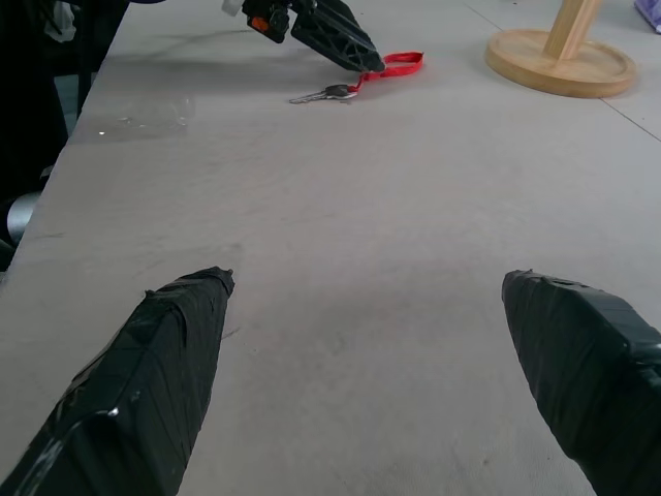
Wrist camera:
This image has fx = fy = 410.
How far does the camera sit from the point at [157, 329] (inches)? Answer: 2.6 in
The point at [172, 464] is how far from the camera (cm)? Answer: 6.8 cm
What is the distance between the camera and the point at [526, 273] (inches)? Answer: 3.8 in
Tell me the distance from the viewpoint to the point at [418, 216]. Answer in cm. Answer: 22.3 cm
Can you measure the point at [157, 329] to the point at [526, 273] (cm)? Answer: 8.1 cm
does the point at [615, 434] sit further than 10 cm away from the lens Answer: No
